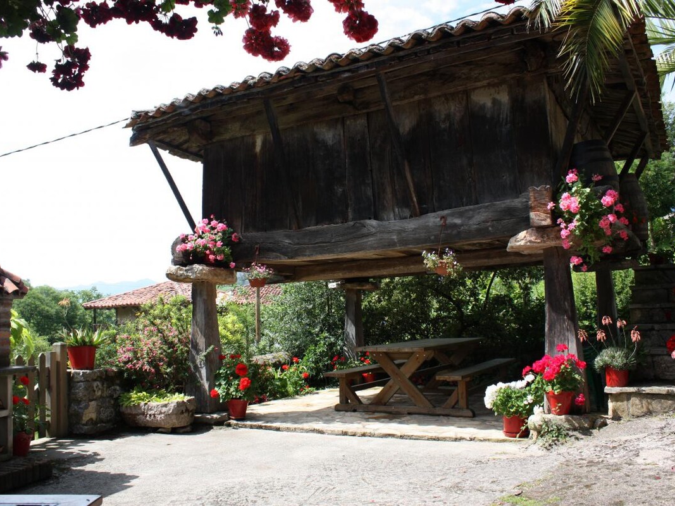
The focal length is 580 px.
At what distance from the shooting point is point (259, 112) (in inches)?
312

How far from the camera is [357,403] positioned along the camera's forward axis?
8.08 metres

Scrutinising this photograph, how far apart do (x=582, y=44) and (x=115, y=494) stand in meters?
5.60

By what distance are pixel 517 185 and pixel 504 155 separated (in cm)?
36

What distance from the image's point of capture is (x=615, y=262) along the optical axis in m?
8.60

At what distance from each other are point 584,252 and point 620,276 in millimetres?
7061

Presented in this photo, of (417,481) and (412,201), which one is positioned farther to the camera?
(412,201)

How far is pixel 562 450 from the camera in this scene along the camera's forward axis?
5.22 m

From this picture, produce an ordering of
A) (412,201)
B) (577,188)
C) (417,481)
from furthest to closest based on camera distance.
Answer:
1. (412,201)
2. (577,188)
3. (417,481)

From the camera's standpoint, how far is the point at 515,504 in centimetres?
384

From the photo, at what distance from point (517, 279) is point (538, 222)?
23.1 ft

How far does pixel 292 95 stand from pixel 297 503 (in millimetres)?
4761

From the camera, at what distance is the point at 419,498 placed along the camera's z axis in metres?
4.20

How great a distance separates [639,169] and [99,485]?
818cm

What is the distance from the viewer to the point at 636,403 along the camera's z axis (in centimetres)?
579

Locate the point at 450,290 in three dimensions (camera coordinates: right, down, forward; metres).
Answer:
(2.41, 0.79, 12.48)

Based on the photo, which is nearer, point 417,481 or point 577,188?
point 417,481

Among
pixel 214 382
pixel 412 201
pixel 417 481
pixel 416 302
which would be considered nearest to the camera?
pixel 417 481

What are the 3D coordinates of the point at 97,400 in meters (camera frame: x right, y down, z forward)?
(-3.00, 1.84, 7.20)

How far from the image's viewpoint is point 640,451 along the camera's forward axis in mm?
4763

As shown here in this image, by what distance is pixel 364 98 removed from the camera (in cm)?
718

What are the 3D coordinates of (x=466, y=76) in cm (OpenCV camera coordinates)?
(143, -196, 651)

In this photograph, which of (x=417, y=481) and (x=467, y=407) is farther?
(x=467, y=407)
